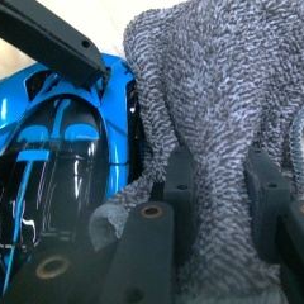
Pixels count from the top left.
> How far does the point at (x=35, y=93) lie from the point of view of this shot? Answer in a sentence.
Seen from the camera, the point at (x=35, y=93) lies at a depth of 12.6 cm.
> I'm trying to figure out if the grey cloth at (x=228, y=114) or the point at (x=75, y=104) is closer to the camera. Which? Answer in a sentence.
Measured from the camera, the closer of the grey cloth at (x=228, y=114) and the point at (x=75, y=104) is the grey cloth at (x=228, y=114).
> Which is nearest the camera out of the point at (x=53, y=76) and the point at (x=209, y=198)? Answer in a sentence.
Of the point at (x=53, y=76) and the point at (x=209, y=198), the camera is closer to the point at (x=209, y=198).
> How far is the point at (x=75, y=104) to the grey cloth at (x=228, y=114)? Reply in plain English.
Straight-line distance, the point at (x=75, y=104) to the grey cloth at (x=228, y=114): 6.8 cm.
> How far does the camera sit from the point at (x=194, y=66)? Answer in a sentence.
The point at (x=194, y=66) has a depth from the camera of 8.4 cm.
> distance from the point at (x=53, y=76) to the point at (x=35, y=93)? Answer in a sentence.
The real-world distance between the point at (x=53, y=76) and the point at (x=35, y=93) is approximately 1.0 cm.
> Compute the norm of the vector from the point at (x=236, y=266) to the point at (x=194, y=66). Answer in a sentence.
The straight-line distance between the point at (x=236, y=266) and the point at (x=194, y=66) is 5.8 cm.
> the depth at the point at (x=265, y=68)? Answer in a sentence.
The range from the camera to the point at (x=265, y=68) is 8.2 cm.
